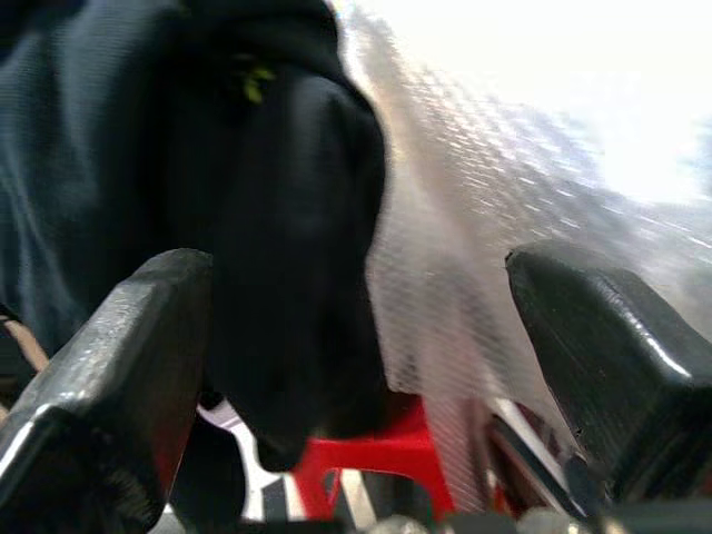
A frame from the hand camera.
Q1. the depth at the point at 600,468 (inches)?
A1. It's 2.7 inches away.

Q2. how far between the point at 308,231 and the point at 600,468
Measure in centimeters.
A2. It comes to 9.9 centimeters.

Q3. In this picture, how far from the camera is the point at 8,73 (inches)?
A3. Around 4.6 inches.

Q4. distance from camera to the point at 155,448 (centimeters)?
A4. I'd estimate 6.6 centimeters.

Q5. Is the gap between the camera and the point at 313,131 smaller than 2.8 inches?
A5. no

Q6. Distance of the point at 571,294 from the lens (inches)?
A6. Close to 3.0 inches.

